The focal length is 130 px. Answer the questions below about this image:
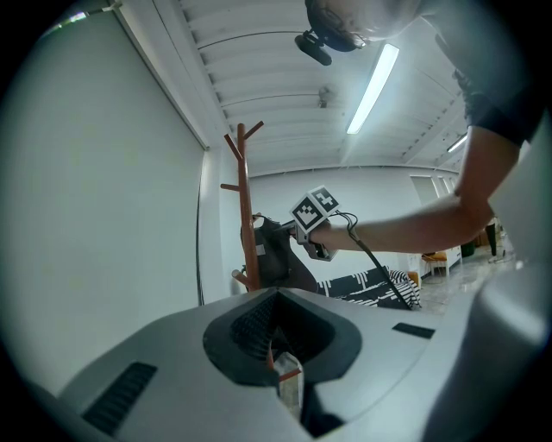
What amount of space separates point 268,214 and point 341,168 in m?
1.982

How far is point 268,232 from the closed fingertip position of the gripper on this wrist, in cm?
27.6

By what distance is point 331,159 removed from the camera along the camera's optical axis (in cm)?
259.9

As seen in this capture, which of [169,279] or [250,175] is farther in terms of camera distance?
[250,175]

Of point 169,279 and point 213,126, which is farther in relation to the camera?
point 213,126

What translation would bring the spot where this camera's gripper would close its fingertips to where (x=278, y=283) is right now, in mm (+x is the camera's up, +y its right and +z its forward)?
(-125, -2, 237)

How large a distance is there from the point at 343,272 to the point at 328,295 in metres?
0.534

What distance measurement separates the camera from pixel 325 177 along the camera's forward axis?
8.806ft

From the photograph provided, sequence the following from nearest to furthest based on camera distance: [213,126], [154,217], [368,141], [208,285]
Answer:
[154,217], [208,285], [213,126], [368,141]

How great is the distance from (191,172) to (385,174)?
400.8cm

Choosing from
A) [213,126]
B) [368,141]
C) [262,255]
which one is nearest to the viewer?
[262,255]

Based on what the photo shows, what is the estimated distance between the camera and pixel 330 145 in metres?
2.298

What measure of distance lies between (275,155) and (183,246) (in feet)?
7.535

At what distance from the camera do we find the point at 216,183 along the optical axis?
141.3 centimetres

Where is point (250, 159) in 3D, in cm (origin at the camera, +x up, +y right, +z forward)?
(126.1, -52.4, 250.1)

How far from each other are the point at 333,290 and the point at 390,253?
59.86 inches

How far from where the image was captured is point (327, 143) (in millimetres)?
2244

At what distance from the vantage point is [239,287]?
1452mm

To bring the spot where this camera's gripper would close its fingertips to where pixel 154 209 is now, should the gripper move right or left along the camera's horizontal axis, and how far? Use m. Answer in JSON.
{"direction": "left", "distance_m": 0.924}

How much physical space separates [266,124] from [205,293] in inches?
94.32

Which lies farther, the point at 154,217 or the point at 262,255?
the point at 154,217

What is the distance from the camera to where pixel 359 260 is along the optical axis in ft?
7.384

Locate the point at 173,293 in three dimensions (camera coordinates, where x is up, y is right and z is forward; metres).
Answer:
(-0.592, -0.825, 0.807)

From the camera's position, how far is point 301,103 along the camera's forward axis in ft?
4.727

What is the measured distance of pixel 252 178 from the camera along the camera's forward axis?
9.178ft

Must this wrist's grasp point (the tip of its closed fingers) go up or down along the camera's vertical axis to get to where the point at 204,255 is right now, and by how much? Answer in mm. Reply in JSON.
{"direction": "down", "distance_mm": 304}

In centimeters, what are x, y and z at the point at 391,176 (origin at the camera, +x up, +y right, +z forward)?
(114.1, 296.9, 262.3)
